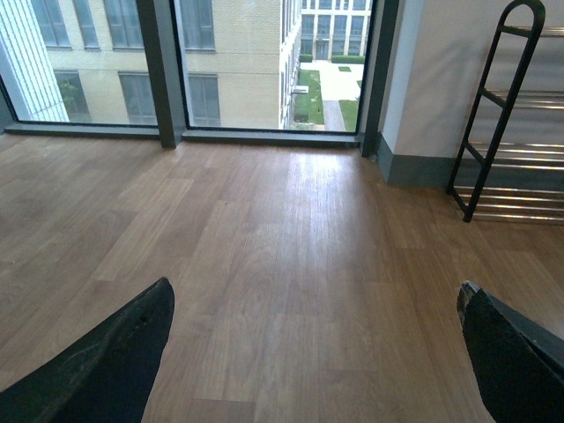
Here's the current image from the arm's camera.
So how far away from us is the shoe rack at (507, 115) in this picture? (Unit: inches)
34.3 in
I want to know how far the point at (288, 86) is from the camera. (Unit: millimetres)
1558 mm
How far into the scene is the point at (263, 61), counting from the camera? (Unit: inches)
58.9 in
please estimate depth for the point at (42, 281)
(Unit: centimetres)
80.8 cm
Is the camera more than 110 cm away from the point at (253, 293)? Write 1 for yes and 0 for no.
0
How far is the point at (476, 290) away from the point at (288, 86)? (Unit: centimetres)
158.2 cm
